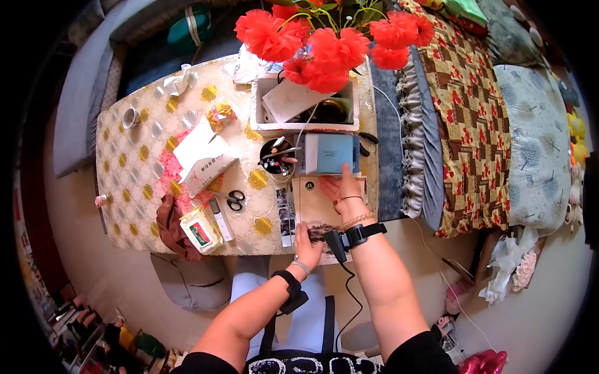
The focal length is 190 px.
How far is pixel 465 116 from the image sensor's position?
0.57 m

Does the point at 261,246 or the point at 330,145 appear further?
the point at 261,246

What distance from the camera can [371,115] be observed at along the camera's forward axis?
0.56 meters

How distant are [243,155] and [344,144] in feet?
1.02

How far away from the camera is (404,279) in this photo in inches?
11.22

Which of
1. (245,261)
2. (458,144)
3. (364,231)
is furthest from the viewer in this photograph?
(245,261)

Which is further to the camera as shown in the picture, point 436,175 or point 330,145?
point 436,175

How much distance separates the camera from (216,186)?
1.900 ft

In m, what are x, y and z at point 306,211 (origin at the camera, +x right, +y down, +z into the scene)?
(0.002, 0.031, 0.562)

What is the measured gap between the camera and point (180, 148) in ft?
1.75

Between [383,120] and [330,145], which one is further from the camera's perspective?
[383,120]

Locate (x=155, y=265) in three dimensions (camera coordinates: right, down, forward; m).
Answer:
(-1.026, 0.446, 0.957)

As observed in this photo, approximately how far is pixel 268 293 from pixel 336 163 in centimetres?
32.4

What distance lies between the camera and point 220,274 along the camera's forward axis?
3.274 ft

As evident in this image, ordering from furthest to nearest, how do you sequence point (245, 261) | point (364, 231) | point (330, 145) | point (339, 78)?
point (245, 261)
point (330, 145)
point (364, 231)
point (339, 78)

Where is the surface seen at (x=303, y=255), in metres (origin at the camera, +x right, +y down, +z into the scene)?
(-0.006, 0.127, 0.435)

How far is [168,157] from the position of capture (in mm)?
543

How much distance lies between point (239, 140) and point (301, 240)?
1.176 feet

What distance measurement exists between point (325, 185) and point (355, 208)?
0.397 ft

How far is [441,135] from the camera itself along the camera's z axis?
63.2 cm

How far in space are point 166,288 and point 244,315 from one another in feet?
4.06

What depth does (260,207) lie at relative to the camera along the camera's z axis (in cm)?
60.3

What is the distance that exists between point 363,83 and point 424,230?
3.627 ft
